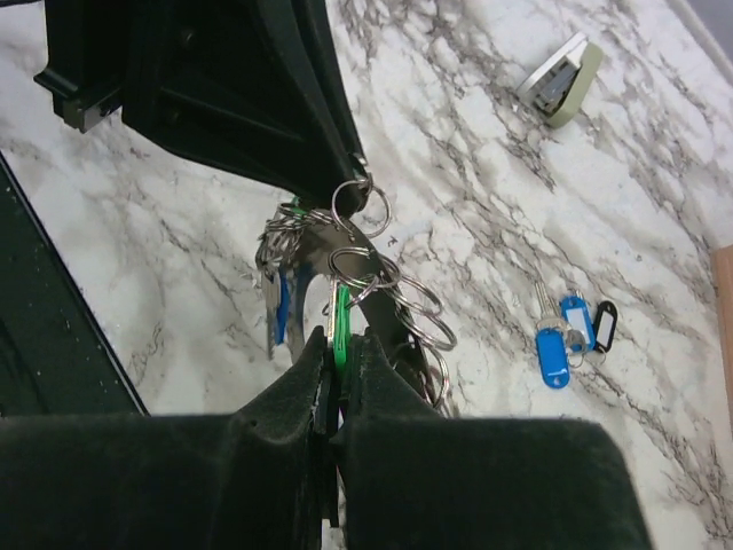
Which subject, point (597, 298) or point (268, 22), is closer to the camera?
point (268, 22)

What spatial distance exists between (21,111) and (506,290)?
0.39m

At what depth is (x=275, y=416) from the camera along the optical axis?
77 millimetres

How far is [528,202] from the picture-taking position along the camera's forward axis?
15.92 inches

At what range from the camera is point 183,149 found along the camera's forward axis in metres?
0.16

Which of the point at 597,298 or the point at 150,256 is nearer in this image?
the point at 150,256

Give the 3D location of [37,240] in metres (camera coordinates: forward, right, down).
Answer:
(0.293, -0.219, -0.025)

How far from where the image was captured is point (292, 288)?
0.658ft

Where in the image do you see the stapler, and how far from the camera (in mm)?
[559,80], 427 mm

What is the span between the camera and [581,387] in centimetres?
36.6

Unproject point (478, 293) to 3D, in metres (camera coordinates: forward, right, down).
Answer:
(0.366, 0.088, 0.013)

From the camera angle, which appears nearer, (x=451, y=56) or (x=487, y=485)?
(x=487, y=485)

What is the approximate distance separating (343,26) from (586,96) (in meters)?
0.26

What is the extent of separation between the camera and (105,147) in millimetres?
319

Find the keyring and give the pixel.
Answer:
[355, 258]

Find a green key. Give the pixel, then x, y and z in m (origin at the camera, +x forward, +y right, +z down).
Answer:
(339, 315), at (0.121, -0.008, 0.010)

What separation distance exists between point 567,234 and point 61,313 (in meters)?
0.40

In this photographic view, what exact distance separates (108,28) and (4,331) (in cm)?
23.4

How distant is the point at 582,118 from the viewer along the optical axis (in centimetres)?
45.2

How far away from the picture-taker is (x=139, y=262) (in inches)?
11.98
